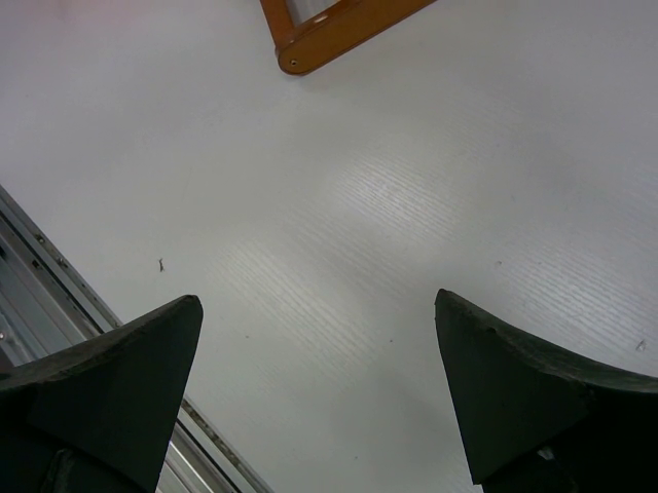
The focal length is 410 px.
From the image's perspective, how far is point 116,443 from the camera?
9.0 centimetres

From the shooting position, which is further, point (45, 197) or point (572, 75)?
point (45, 197)

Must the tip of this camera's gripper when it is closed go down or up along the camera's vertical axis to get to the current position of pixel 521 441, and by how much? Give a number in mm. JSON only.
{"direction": "down", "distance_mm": 20}

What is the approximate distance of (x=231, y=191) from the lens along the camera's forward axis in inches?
14.08

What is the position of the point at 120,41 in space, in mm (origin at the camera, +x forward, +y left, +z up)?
(437, 229, 226)

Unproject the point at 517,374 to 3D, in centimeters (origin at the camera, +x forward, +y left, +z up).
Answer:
(8.3, -3.8, -2.6)

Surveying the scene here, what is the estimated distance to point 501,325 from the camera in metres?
0.106

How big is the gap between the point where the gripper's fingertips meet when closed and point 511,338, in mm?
72

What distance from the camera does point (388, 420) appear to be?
11.20 inches

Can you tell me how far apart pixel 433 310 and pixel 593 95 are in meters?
0.175

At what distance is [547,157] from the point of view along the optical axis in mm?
266

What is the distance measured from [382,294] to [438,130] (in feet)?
0.412

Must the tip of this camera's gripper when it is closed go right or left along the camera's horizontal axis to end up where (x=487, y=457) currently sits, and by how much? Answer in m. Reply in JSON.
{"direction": "right", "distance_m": 0.044}

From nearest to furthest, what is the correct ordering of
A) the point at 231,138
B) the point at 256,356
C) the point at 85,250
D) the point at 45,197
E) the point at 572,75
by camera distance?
1. the point at 572,75
2. the point at 256,356
3. the point at 231,138
4. the point at 85,250
5. the point at 45,197

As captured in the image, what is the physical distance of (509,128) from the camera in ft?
0.907

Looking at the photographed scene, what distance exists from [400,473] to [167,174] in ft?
1.067

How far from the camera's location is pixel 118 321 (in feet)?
1.280

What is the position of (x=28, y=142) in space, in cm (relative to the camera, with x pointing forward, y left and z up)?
(47.7, 36.0, 12.8)

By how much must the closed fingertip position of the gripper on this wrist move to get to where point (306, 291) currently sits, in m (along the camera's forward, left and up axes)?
(0.170, 0.014, -0.013)

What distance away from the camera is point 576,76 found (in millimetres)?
265

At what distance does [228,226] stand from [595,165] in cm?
27.7

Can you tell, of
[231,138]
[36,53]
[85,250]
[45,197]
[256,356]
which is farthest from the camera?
[36,53]

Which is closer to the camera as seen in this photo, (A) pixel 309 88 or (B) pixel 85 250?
(A) pixel 309 88

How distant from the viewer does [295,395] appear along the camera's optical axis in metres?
0.312

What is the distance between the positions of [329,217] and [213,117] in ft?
0.509

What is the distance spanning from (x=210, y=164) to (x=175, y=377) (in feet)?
0.919

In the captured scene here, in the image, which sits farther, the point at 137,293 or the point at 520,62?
the point at 137,293
